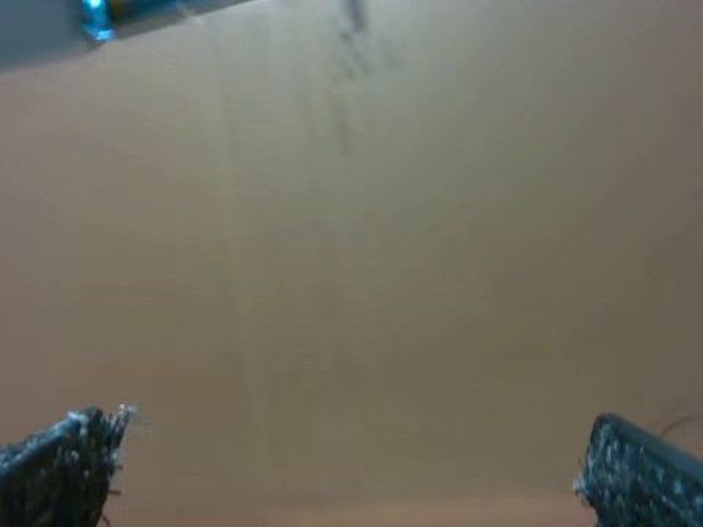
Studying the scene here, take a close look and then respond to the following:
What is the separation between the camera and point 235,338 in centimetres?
74.3

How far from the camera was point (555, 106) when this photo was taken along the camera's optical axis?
60.9cm

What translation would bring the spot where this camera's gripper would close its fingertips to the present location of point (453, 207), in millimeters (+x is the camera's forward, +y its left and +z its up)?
(555, -139, 112)

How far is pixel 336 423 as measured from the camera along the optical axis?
0.71m

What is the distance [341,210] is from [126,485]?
598mm

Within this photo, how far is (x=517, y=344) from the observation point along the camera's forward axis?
2.112 feet

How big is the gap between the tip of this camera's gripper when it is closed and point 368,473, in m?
0.67

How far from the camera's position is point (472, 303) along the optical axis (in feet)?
2.15

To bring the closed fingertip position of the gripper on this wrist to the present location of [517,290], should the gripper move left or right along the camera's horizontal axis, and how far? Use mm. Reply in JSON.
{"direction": "right", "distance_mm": 223}

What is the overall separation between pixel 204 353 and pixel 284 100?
41.0cm

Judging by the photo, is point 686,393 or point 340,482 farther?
point 340,482

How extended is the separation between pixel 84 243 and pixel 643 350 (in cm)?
85.8

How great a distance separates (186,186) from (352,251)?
283 millimetres

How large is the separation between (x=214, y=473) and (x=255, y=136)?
1.763 feet

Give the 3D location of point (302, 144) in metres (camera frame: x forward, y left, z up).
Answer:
(0.696, 0.071, 0.175)

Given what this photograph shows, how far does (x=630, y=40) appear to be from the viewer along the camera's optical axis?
22.93 inches

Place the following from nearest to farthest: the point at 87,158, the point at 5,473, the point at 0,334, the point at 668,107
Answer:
the point at 5,473 → the point at 668,107 → the point at 87,158 → the point at 0,334

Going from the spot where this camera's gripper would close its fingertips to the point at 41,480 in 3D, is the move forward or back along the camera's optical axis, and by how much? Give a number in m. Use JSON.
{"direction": "back", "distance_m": 0.025}

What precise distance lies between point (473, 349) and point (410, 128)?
0.32m

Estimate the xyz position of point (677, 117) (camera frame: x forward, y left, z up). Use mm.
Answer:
(577, -405, 181)

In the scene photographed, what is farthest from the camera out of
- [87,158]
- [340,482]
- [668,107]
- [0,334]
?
[0,334]

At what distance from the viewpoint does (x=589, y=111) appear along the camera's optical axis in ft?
1.97

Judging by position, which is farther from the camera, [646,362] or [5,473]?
[646,362]

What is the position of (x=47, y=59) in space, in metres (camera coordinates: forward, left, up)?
(0.788, 0.504, 0.339)

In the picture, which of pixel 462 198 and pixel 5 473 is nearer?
pixel 5 473

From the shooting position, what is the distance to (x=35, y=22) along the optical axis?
0.79 m

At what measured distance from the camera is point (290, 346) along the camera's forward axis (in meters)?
0.72
